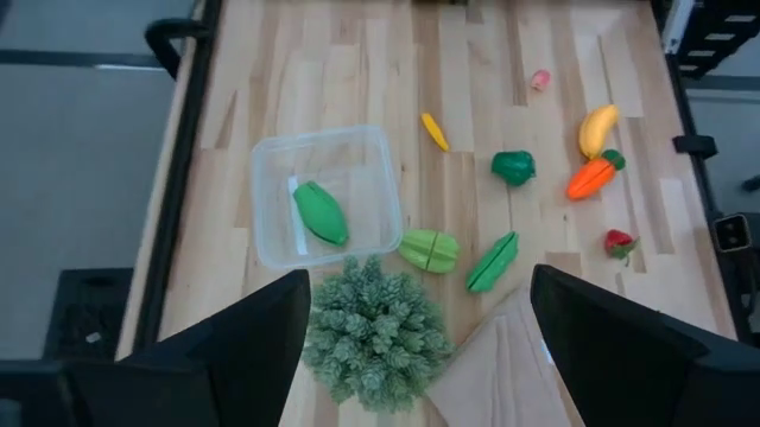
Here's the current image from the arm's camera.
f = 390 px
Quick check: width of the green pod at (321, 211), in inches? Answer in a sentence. To fit around the green pod at (321, 211), the fingers should spread 1.9 in.
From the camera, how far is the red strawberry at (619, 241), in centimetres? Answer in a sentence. Measured from the camera, the red strawberry at (619, 241) is 49.1 cm away.
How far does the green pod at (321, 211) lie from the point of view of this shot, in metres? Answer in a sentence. Along the camera's viewing axis, the green pod at (321, 211) is 0.474 m out.
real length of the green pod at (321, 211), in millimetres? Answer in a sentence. The span of the green pod at (321, 211) along its longest direction is 91 mm.
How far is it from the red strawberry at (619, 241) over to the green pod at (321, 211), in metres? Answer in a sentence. The actual distance between the red strawberry at (619, 241) and the green pod at (321, 211) is close to 0.382 m.
